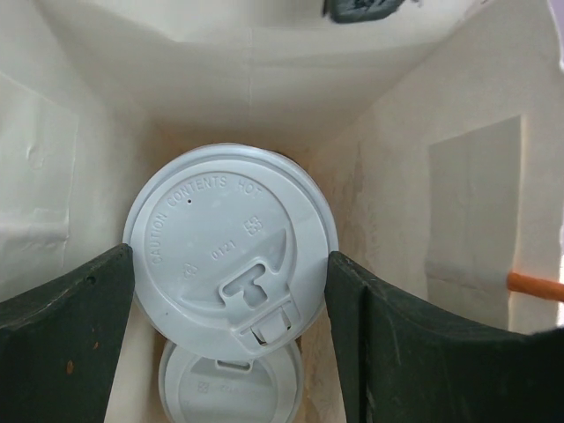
Q: distance between the spot at pixel (45, 299) and the spot at pixel (275, 241)? In centimeters, please. A rough figure will do. Leave out the unit. Answer: 8
Report the depth value at the spot at pixel (64, 334). In centimeters, please. A rough figure will do. Leave out the unit. Answer: 9
How far does the camera sit from the spot at pixel (45, 299)? In centimeters, please. A rough figure will do. Leave out the unit. Answer: 9
Compared with the spot at pixel (397, 399), is the spot at pixel (338, 300) closer to the camera? (yes/no) Answer: No
What's the depth to the spot at pixel (152, 313)? In centimeters, please. A rough figure will do. Leave out the unit. Answer: 14
i need the depth for the spot at pixel (172, 248)
In centimeters, please. A rough figure will do. Leave out the unit. Answer: 14
